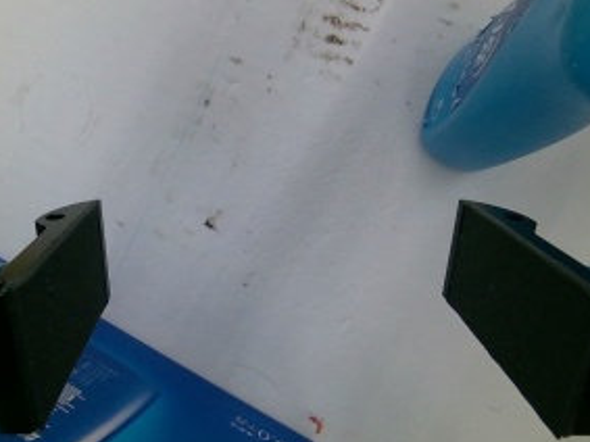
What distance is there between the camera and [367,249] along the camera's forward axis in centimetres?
27.8

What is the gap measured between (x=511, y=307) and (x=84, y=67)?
0.934 feet

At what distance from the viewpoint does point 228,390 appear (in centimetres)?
27.6

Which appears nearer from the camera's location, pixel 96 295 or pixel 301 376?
pixel 96 295

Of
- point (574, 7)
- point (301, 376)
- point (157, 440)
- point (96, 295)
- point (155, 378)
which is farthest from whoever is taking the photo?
point (301, 376)

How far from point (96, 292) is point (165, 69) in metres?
0.214

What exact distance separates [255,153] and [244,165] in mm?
10

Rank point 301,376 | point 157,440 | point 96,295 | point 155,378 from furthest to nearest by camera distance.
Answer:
point 301,376
point 155,378
point 157,440
point 96,295

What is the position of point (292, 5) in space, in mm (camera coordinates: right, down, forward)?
(-2, -134, 280)

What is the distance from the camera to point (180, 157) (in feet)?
0.914

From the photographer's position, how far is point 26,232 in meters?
0.278

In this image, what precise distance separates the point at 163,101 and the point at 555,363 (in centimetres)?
25.6

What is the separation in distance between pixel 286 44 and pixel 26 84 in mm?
174

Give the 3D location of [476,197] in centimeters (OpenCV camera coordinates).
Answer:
(10.4, -1.4, 27.9)

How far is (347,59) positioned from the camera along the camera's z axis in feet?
0.918

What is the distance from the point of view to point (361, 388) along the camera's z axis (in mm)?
277

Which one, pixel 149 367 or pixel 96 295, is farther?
pixel 149 367

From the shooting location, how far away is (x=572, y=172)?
28.0cm

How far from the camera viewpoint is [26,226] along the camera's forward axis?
0.278m

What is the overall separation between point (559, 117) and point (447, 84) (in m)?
0.092

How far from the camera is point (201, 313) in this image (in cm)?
27.7

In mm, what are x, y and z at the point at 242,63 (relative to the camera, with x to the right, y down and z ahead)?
(-33, -98, 279)

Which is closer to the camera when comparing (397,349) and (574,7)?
(574,7)
